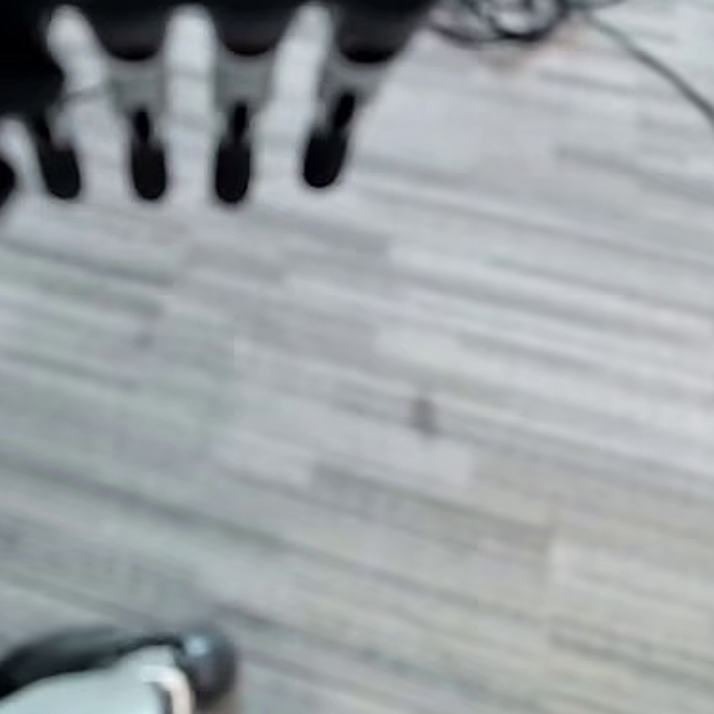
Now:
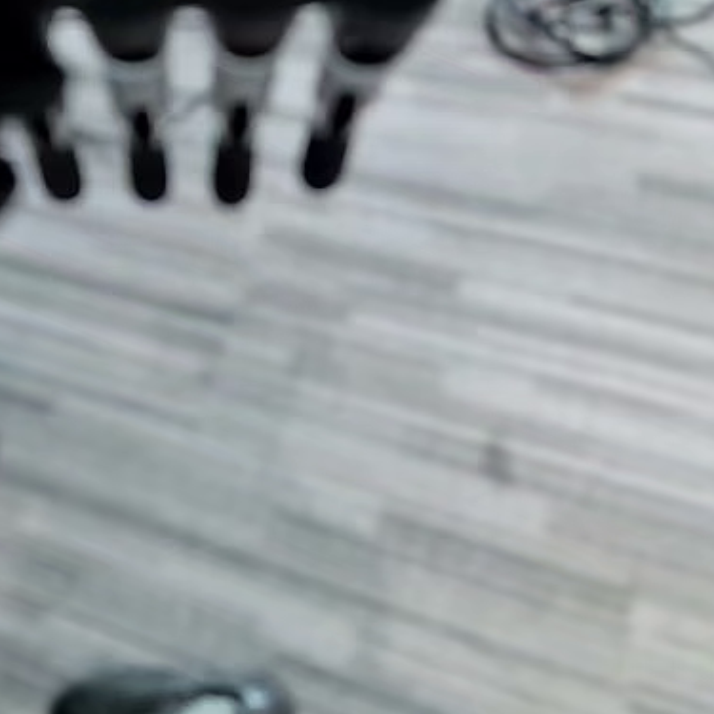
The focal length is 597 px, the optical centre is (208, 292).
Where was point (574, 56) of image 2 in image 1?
[497, 33]
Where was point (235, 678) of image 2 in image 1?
[175, 628]
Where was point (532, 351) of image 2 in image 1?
[458, 310]
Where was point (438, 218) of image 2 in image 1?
[372, 185]
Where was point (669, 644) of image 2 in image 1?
[582, 578]
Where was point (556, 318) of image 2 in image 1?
[480, 280]
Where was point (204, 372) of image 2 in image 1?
[143, 334]
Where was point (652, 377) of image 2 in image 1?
[566, 333]
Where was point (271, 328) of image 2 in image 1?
[210, 292]
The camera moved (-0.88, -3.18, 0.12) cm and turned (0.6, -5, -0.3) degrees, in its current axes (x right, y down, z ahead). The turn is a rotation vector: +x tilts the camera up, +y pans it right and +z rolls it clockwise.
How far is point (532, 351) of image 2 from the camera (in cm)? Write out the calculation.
Same point in image 1: (458, 310)
Lens distortion: small
With the camera's turn undone = (458, 310) rotated by (-0.6, 5, 0.3) degrees = (522, 319)
Parallax in y = 319 - 351 = -32 px
Pixels from centre = 319 - 292 = 27 px
Depth = (focal length · move down - pixels from centre · move ahead) / parallax = (597 · (-3.18) - 27 · 0.12) / (-32) = (-1898.46 - 3.24) / (-32) = -1901.7 / (-32) = 59.4 cm
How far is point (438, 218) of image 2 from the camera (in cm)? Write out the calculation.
Same point in image 1: (372, 185)
Lens distortion: small
With the camera's turn undone = (372, 185) rotated by (-0.6, 5, 0.3) degrees = (430, 190)
Parallax in y = 190 - 218 = -28 px
Pixels from centre = 190 - 292 = -102 px
Depth = (focal length · move down - pixels from centre · move ahead) / parallax = (597 · (-3.18) - (-102) · 0.12) / (-28) = (-1898.46 - (-12.24)) / (-28) = -1886.22 / (-28) = 67.4 cm
